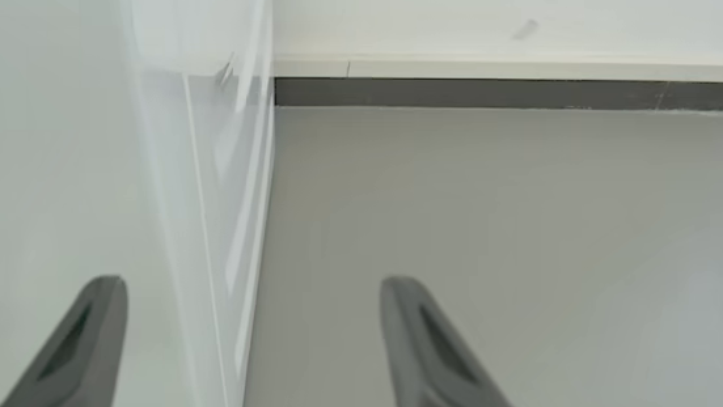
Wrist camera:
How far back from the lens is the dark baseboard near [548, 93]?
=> Approximately 90.8 centimetres.
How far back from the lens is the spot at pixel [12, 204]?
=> Approximately 23.2 centimetres.
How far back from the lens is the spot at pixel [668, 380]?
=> Approximately 61.5 centimetres.
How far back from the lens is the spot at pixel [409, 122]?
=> Approximately 89.9 centimetres.
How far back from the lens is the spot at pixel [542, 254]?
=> Approximately 72.5 centimetres.
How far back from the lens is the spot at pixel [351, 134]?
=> Approximately 87.6 centimetres.
